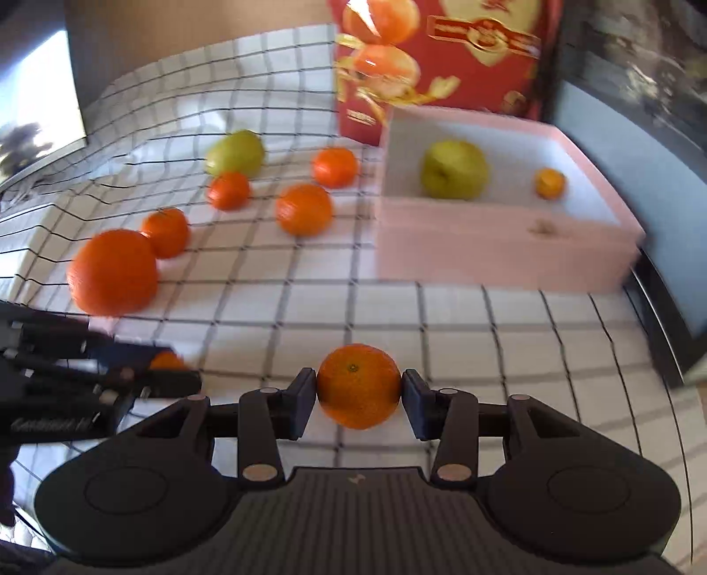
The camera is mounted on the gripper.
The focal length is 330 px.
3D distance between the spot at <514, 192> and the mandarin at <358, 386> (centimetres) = 28.5
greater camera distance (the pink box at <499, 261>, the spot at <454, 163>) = spot at <454, 163>
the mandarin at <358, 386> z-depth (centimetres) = 12.2
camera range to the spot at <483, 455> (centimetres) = 15.0
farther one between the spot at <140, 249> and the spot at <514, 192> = spot at <514, 192>
